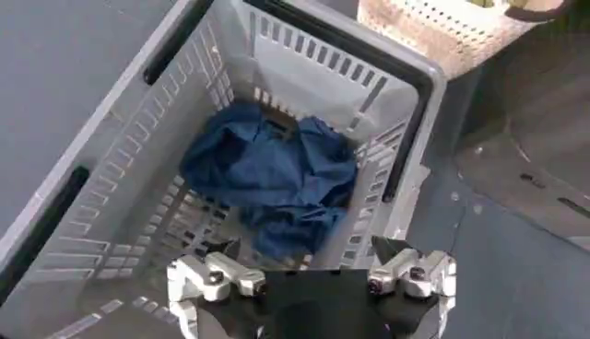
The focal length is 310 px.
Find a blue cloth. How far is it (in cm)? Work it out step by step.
Location: (268, 174)
Opposite edges: (240, 216), (312, 117)
Size in pixels = √((312 - 240)² + (216 - 117)²) = 122 px
Real size ≈ 19.7 cm
Distance from the camera = focal length · real size / size in pixels = 310 · 19.7 / 122 = 50.1 cm
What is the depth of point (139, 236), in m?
0.44
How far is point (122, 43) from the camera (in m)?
0.57
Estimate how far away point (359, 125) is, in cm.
46.9
